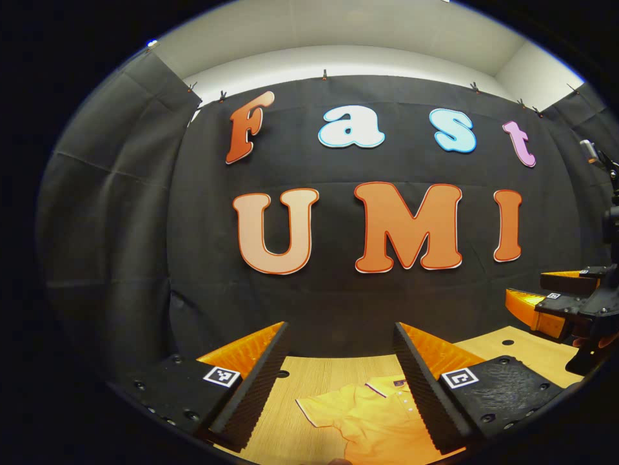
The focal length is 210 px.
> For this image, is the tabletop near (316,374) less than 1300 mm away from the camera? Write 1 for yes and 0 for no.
1
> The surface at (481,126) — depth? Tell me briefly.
Depth: 536 mm.
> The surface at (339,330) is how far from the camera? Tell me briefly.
Close to 653 mm.
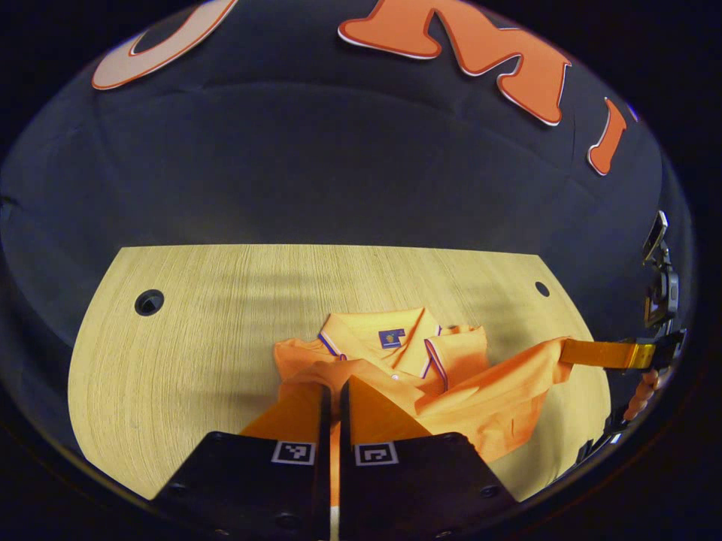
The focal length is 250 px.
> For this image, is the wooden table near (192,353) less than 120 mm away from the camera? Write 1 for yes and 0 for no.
0
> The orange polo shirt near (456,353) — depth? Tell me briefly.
Depth: 320 mm.
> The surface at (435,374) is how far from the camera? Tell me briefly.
Close to 294 mm.
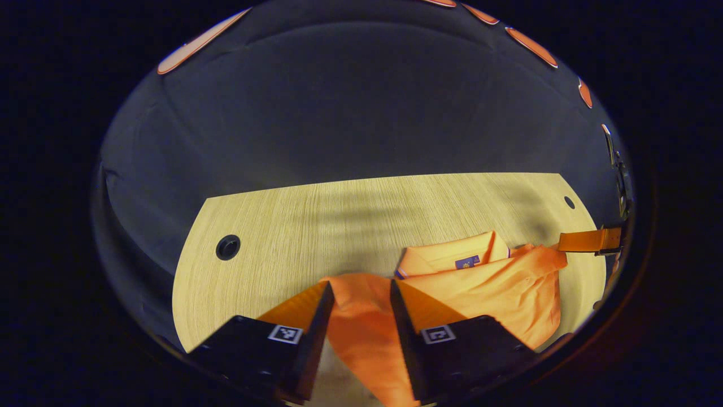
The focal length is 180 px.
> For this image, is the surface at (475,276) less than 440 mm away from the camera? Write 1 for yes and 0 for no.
1
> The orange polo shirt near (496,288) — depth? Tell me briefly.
Depth: 169 mm.
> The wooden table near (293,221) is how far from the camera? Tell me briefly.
Close to 301 mm.
